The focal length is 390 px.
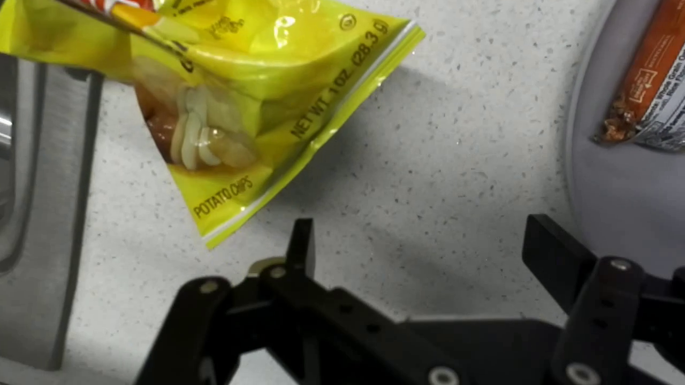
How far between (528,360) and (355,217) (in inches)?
6.29

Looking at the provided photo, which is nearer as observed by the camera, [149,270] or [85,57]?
[85,57]

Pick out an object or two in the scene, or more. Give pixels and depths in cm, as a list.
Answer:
- grey plate [616, 197]: 21.2 cm

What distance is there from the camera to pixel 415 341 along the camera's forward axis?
7.7 centimetres

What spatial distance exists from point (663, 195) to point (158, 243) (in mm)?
299

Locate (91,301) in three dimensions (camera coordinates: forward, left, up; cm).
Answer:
(28.1, 18.4, -8.2)

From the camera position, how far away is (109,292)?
0.905 feet

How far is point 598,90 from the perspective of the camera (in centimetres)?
18.9

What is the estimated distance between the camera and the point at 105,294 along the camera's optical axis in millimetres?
277

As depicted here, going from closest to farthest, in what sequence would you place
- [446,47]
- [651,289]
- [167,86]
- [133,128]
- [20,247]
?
[651,289]
[167,86]
[446,47]
[133,128]
[20,247]

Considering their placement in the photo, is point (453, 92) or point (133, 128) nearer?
point (453, 92)

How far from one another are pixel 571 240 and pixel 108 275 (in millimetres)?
280

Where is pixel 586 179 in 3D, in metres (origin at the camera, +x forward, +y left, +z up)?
(0.207, -0.127, 0.005)

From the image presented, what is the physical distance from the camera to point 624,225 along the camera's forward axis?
0.216 metres

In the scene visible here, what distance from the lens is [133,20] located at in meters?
0.134

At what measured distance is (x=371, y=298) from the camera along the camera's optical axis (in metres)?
0.259

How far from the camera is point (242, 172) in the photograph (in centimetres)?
16.9

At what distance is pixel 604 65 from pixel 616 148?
45mm
